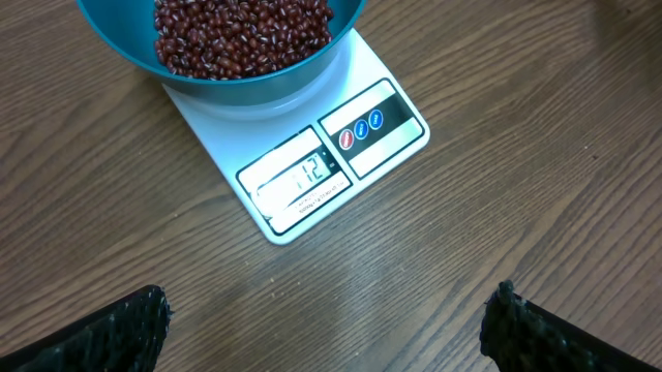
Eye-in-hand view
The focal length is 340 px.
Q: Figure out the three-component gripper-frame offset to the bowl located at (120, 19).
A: 129 mm to the left, 75 mm up, 156 mm forward.
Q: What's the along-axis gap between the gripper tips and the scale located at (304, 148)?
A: 167 mm.
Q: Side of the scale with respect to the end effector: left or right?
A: Left.
